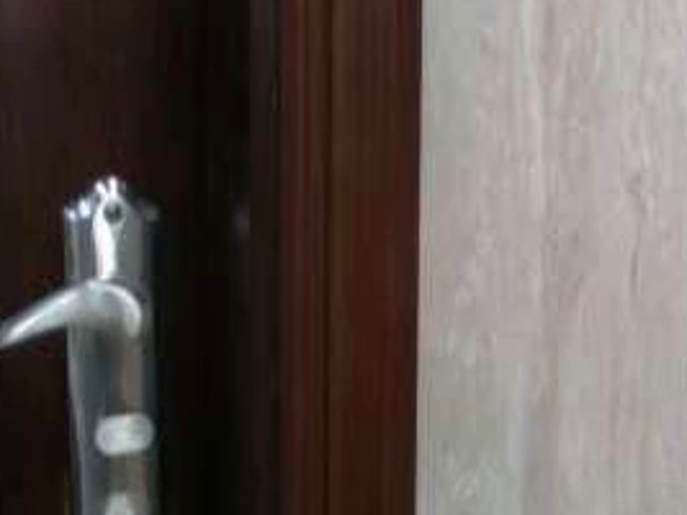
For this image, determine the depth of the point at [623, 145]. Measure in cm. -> 45.9 centimeters
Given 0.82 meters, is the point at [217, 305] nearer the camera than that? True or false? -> true
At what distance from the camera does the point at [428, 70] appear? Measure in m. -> 0.425 meters
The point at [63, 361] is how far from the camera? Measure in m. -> 0.453 meters
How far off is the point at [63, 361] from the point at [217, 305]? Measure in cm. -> 7.9 centimeters
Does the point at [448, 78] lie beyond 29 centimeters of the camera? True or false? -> true
